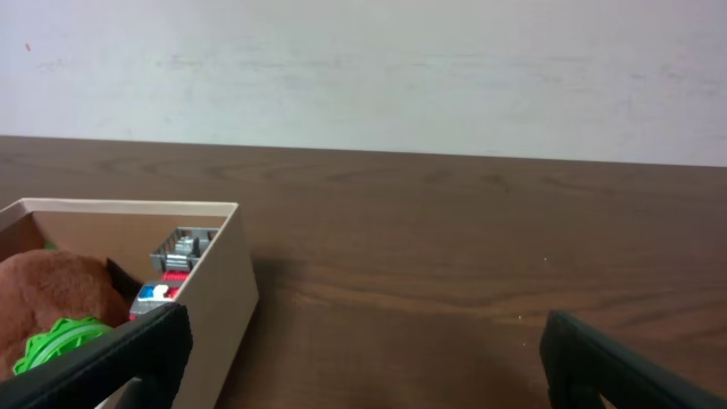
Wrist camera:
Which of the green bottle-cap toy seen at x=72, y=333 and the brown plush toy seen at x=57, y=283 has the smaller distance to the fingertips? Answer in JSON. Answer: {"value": "green bottle-cap toy"}
